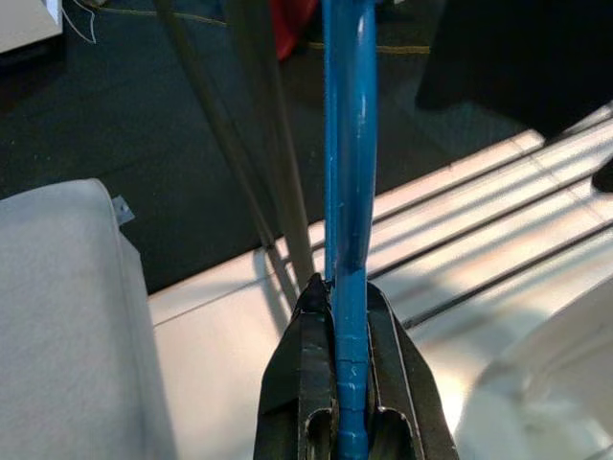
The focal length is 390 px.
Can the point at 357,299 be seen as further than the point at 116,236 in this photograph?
No

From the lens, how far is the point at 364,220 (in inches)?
2.83

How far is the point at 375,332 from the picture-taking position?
7.6 centimetres

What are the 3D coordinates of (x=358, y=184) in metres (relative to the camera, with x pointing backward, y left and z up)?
(-0.067, -0.009, 0.007)

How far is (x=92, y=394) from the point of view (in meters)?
0.355

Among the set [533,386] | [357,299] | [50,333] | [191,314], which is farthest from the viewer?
[191,314]

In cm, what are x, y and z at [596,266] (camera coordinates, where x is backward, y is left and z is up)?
(-68.2, -51.1, -7.3)

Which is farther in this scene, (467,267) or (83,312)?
(467,267)

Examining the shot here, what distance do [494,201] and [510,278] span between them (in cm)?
17.7

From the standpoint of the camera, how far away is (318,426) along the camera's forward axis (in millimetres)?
63

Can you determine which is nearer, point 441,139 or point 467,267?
point 467,267

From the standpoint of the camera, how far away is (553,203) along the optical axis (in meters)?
0.769

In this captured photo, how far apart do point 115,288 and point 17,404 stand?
13.2 cm

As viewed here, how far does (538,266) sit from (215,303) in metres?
0.617

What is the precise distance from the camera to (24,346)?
390 mm

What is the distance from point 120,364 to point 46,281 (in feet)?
0.488

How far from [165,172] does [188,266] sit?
0.877 ft

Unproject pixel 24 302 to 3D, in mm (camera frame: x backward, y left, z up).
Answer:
(-423, 315, -84)

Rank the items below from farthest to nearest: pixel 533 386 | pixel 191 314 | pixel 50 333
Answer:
pixel 191 314, pixel 533 386, pixel 50 333

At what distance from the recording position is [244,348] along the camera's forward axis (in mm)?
710

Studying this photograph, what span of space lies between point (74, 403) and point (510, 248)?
0.718 metres

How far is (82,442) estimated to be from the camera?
32.9cm

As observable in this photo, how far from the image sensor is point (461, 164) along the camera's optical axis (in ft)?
2.813
